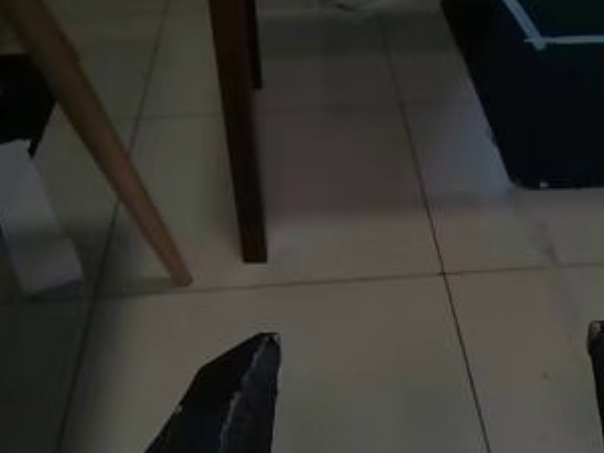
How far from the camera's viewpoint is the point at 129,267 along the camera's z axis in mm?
1315

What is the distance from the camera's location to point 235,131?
116.9cm

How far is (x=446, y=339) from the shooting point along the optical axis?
3.739 feet

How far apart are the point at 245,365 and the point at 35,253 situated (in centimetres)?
127.6

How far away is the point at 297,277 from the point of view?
127.0cm

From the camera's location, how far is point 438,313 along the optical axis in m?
1.182

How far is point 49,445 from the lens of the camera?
1.045 m

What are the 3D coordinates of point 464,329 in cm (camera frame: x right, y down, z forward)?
(23.1, 14.6, 115.2)

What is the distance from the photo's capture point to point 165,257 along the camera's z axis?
1229mm

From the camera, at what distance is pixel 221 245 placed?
4.400 ft

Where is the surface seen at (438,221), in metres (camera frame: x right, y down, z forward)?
(0.227, -0.009, 1.357)

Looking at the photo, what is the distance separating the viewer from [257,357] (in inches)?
4.00

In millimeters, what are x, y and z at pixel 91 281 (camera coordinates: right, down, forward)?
(-322, 85, 1294)
